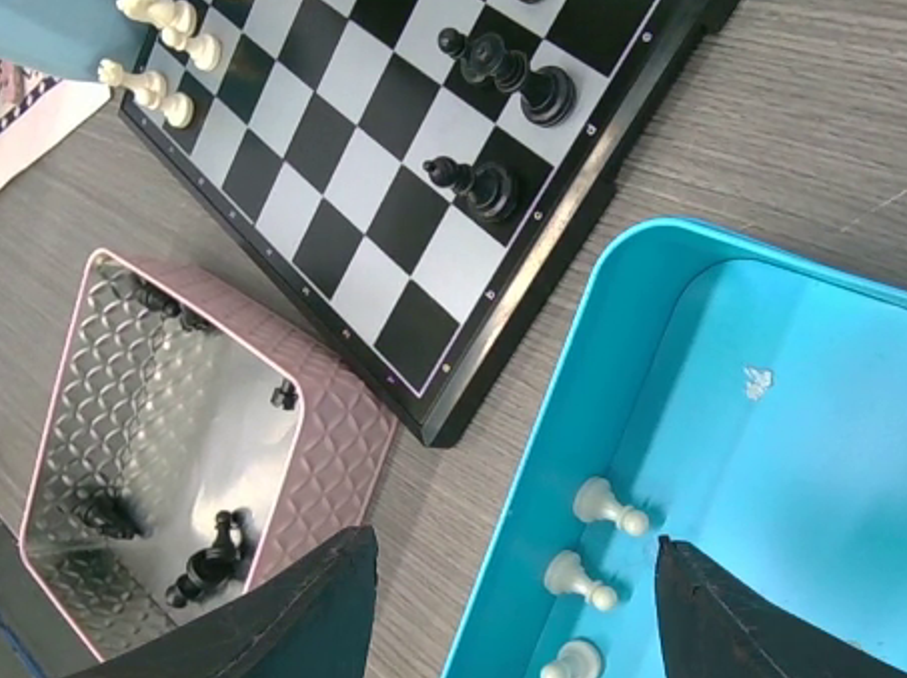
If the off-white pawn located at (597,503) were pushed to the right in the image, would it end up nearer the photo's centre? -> no
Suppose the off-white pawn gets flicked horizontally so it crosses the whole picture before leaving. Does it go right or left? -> left
